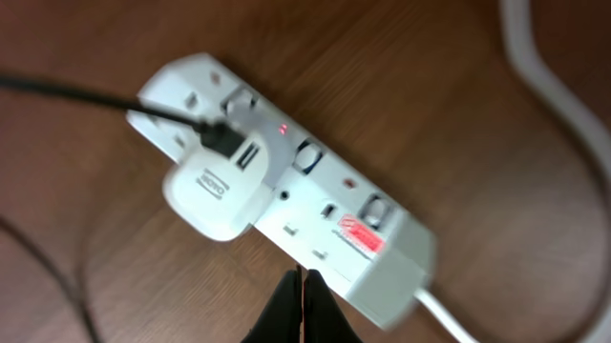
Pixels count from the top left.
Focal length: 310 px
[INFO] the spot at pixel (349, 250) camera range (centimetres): 17.8
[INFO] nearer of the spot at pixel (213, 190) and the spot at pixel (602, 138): spot at pixel (213, 190)
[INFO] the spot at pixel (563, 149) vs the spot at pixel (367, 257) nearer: spot at pixel (367, 257)
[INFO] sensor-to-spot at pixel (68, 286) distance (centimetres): 20.4
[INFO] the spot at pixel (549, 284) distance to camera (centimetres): 20.0
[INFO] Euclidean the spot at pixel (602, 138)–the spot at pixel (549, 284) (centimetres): 10.5
